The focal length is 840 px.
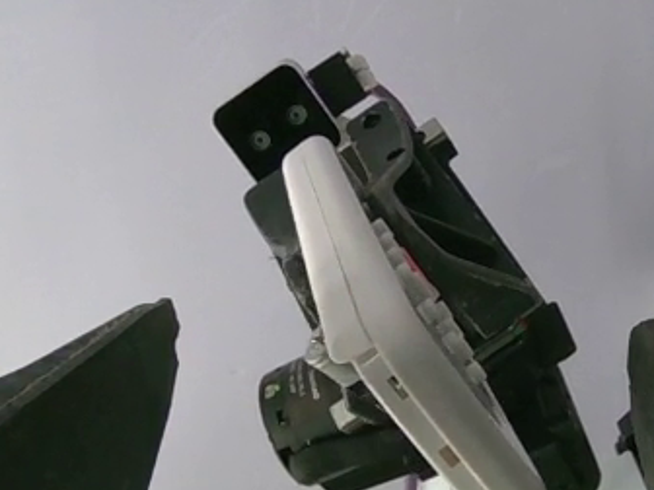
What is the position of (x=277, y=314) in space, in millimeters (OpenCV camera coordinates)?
(-41, 60, 743)

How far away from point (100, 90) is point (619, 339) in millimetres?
505

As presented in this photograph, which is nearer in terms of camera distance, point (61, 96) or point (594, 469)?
point (594, 469)

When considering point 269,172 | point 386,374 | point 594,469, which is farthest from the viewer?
point 594,469

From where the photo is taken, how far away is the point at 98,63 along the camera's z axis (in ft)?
2.352

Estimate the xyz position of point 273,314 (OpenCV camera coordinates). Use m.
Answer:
(-0.045, 0.060, 0.743)

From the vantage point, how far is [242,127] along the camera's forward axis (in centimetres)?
34.1

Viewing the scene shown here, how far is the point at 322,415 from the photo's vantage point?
36.6cm

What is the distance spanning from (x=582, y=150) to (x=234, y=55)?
311 mm

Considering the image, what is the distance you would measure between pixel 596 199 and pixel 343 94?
45.0 cm

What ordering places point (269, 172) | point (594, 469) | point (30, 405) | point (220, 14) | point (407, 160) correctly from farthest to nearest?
1. point (220, 14)
2. point (594, 469)
3. point (269, 172)
4. point (407, 160)
5. point (30, 405)

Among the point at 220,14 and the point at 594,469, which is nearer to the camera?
the point at 594,469

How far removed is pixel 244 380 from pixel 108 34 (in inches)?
12.37

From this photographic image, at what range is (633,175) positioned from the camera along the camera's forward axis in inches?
28.61

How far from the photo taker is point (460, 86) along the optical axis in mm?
716

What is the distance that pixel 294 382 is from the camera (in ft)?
1.242

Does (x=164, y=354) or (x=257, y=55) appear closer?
(x=164, y=354)

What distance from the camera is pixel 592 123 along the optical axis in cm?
72.0

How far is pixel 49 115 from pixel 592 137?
463mm

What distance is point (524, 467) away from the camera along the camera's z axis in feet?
0.475

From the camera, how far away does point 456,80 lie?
28.18 inches

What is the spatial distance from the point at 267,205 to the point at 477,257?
3.14 inches

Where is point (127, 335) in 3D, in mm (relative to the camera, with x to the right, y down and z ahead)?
(-30, 14, 133)
